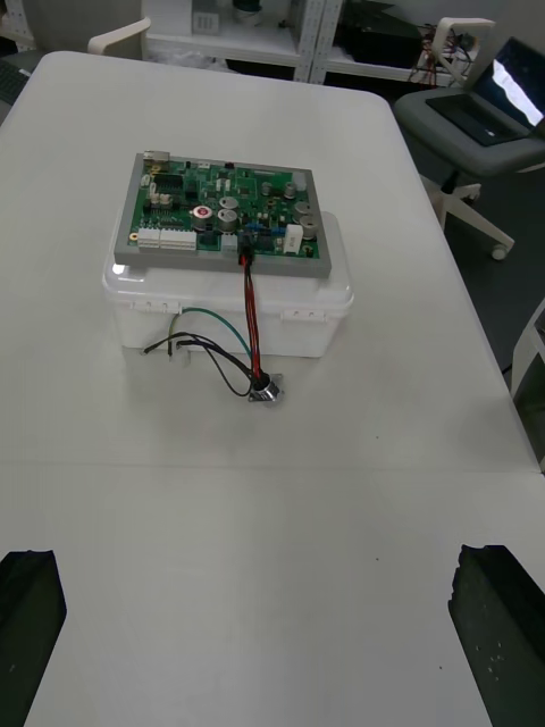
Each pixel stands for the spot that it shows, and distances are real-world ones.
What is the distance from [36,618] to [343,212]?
0.713 metres

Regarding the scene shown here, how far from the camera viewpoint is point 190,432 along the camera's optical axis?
454 mm

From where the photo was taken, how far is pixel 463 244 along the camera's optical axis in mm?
1881

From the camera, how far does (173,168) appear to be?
18.54 inches

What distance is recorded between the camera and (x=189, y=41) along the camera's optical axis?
2308 mm

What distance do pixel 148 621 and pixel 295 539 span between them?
0.461 ft

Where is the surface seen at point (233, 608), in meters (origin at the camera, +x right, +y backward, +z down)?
(-0.029, -0.368, 0.205)

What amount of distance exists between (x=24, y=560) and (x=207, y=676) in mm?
317

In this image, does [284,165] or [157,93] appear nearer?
[284,165]

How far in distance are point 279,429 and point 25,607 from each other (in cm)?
39.2

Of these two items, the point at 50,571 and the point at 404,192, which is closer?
the point at 50,571

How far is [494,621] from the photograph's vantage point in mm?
86

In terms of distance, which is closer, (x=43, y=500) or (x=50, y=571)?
(x=50, y=571)

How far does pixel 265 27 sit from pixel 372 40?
651 mm

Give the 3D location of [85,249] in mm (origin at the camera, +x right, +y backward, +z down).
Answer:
(-241, -584, -148)

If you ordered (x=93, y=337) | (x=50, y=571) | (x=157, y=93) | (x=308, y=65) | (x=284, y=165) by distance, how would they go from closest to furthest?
(x=50, y=571), (x=93, y=337), (x=284, y=165), (x=157, y=93), (x=308, y=65)

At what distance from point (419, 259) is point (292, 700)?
57.9 cm

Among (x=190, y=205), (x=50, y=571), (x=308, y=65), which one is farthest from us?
(x=308, y=65)

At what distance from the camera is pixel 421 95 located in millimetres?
1635

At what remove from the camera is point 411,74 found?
252.3 cm

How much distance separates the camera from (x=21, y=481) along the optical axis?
404 mm

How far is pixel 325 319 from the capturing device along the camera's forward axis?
450 millimetres

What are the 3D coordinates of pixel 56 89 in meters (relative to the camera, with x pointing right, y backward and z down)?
(-0.395, -0.818, -0.507)
